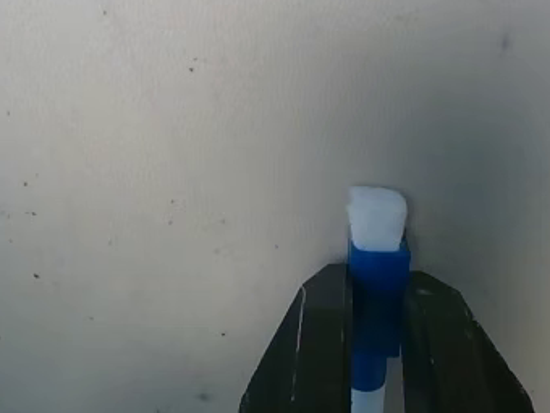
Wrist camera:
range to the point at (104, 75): 4.6 inches
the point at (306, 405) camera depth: 3.4 inches
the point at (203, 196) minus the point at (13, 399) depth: -0.9 inches
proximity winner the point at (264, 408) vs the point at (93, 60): the point at (264, 408)
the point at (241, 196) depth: 4.9 inches
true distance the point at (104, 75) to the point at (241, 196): 1.3 inches
